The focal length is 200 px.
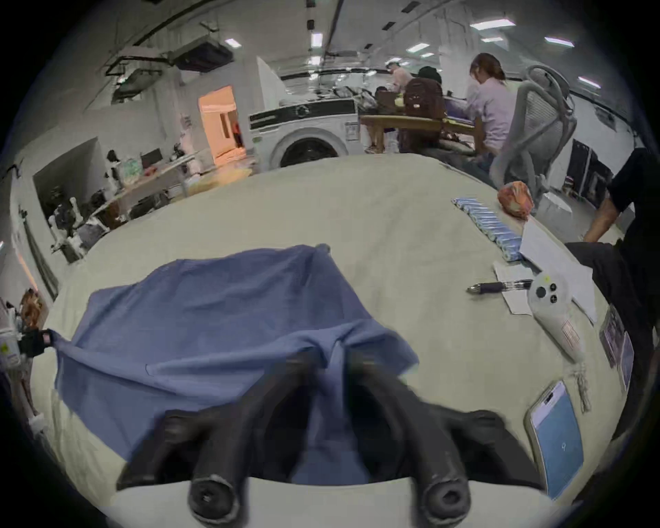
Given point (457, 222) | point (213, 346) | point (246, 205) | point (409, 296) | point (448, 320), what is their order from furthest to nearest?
1. point (246, 205)
2. point (457, 222)
3. point (409, 296)
4. point (448, 320)
5. point (213, 346)

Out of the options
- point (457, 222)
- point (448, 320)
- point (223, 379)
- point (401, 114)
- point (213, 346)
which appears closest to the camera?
point (223, 379)

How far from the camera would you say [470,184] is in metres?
0.448

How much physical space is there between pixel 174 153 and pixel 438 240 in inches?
156.86

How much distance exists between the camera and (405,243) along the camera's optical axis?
26.9 cm

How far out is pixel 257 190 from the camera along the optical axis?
54.5 cm

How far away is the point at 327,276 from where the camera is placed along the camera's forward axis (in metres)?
0.192

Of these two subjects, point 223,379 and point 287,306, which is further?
point 287,306

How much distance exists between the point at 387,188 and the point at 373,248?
23.7 cm

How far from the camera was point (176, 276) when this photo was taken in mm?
208

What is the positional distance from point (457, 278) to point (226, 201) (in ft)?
1.970

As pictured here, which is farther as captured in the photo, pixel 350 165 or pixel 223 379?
pixel 350 165

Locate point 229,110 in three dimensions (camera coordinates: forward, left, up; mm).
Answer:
(3989, 2897, 4418)

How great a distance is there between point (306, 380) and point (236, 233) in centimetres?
34.3

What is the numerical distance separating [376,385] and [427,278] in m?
0.181

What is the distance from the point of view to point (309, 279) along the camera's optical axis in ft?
0.639

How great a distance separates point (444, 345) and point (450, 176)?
56.7cm

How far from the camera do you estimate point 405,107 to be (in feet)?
2.748

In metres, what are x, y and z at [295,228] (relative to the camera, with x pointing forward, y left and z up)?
(0.332, 0.059, 0.061)

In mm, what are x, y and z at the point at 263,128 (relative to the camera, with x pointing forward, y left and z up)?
(834, 352, 718)

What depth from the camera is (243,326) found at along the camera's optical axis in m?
0.158

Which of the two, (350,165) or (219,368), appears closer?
(219,368)

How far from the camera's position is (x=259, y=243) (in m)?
0.312
